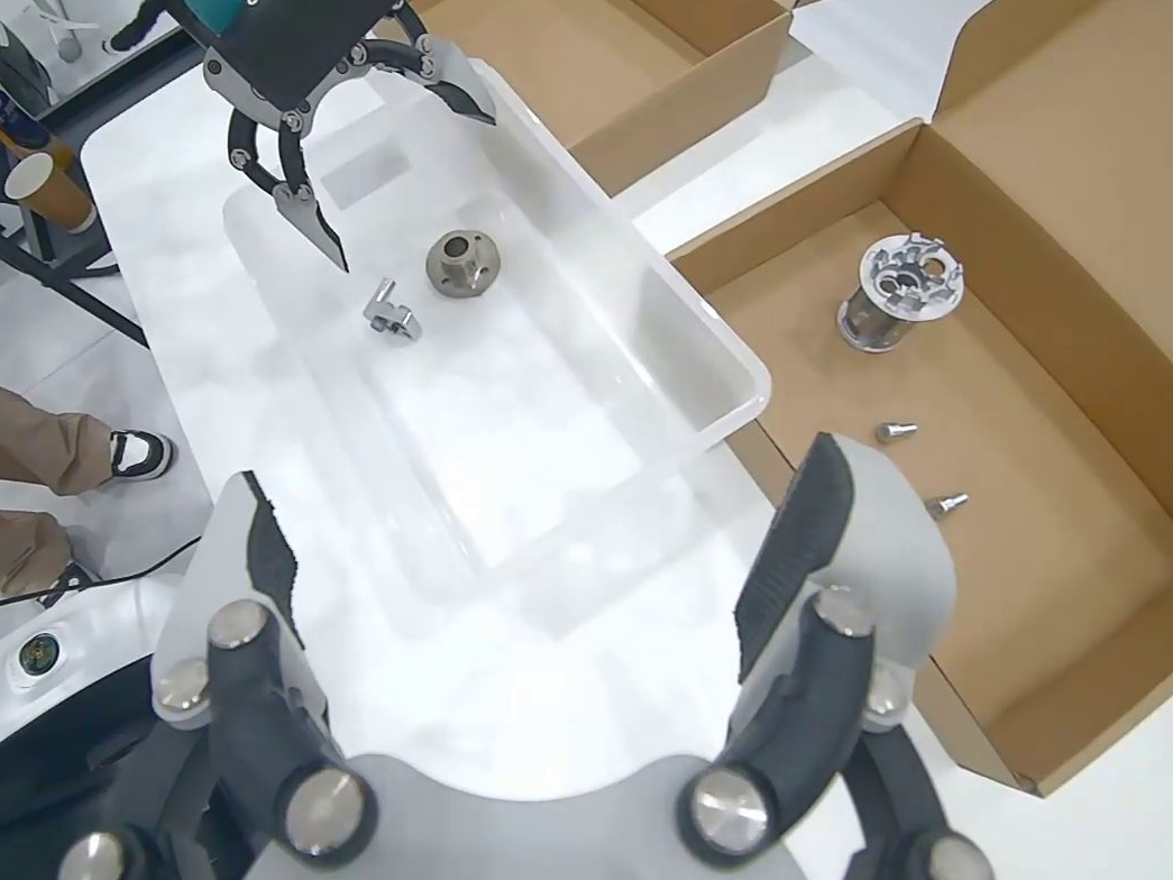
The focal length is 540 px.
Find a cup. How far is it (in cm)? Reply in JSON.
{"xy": [51, 191], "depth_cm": 69.6}
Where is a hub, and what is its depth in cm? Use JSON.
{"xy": [456, 264], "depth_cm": 38.7}
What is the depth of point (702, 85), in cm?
37.8
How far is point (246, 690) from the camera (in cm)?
7.1
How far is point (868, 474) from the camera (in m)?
0.09
